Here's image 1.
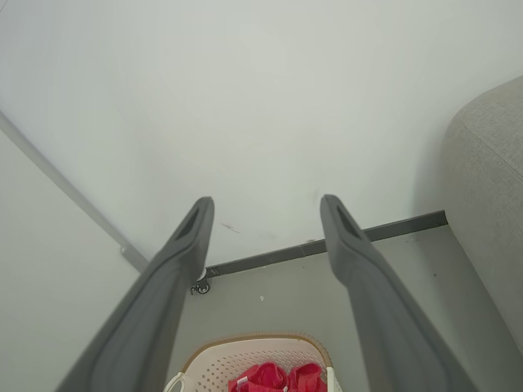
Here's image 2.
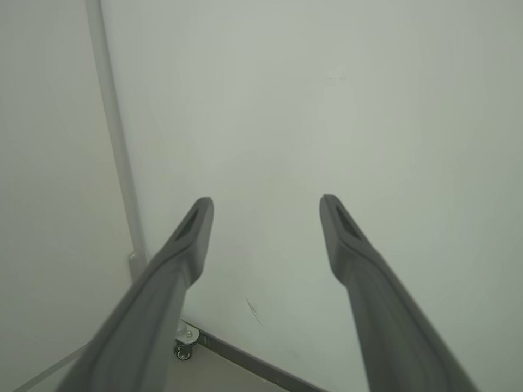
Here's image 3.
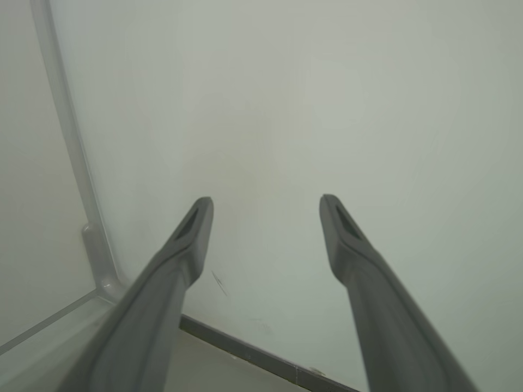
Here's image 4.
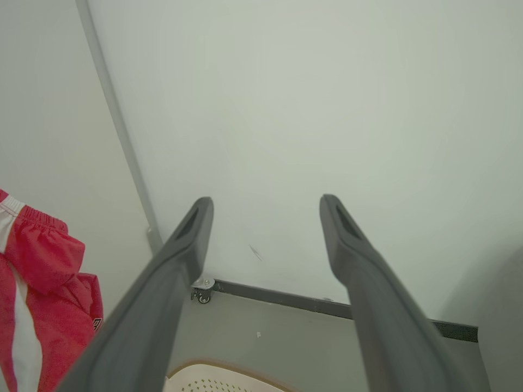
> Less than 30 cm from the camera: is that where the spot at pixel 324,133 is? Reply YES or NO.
NO
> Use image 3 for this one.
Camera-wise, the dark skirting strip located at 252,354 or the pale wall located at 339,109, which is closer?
the pale wall
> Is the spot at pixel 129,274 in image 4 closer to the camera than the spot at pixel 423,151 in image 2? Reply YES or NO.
NO
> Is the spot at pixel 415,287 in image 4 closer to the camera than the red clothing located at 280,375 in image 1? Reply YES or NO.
NO
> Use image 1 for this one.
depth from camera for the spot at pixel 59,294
62.7 cm
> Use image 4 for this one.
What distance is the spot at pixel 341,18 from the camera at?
44.3 cm
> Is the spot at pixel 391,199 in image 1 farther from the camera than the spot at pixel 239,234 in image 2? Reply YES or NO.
YES
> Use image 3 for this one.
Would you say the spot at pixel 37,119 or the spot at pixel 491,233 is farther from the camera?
the spot at pixel 37,119
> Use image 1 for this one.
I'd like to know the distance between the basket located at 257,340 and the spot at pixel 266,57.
49.8 cm
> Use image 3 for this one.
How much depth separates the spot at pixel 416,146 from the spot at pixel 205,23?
7.1 cm
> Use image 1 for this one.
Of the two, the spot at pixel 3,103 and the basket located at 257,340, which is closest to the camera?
the basket located at 257,340
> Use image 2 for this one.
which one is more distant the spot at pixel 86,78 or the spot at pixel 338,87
the spot at pixel 86,78
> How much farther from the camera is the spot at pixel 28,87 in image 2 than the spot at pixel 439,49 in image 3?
23.8 cm
